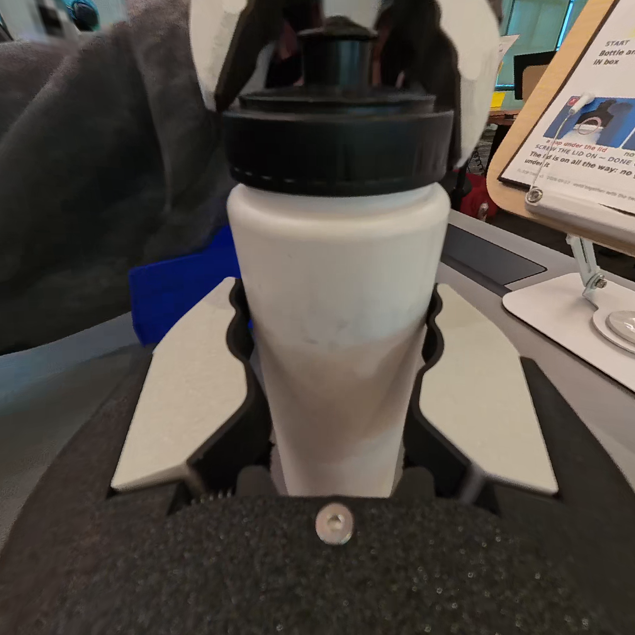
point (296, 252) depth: 8 centimeters.
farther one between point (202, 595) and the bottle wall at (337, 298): The bottle wall at (337, 298).
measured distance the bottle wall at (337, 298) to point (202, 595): 6 centimeters.
